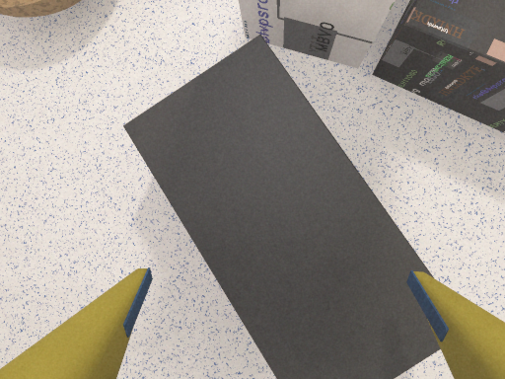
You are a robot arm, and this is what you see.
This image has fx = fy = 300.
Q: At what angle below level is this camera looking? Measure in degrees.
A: 83 degrees
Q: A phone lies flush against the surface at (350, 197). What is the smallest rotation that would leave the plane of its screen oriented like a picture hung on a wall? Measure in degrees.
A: 90 degrees
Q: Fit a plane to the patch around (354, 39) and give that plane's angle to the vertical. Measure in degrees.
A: 0 degrees
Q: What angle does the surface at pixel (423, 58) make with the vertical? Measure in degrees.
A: 0 degrees
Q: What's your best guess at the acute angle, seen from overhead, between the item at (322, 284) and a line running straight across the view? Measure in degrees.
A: 57 degrees
